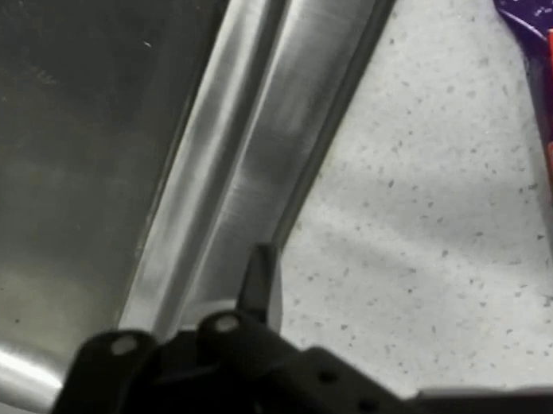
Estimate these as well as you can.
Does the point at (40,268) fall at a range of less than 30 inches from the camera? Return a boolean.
True
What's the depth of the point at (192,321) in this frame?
9.9 inches.
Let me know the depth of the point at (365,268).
9.5 inches.
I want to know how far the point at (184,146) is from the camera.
8.8 inches.
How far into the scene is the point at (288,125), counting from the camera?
8.3 inches.
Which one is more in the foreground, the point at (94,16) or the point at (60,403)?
The point at (60,403).
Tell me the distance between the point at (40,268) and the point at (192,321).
7.5 inches.
